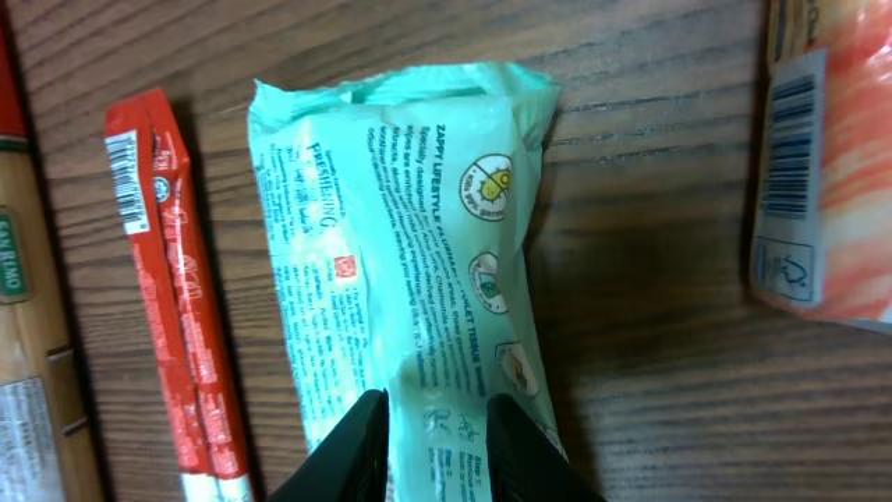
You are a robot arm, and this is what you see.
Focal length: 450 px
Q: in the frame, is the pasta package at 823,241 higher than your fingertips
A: Yes.
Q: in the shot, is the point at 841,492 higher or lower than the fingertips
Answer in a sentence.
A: In the shot, the point at 841,492 appears lower than the fingertips.
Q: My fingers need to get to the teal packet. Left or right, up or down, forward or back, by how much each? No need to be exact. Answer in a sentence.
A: The move that takes the tool tip to the teal packet, in its own frame, is 1 cm to the left, 5 cm up and 3 cm forward.
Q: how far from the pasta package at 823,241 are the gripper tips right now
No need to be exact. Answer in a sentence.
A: The pasta package at 823,241 is located 8 cm from the end effector's fingertips.
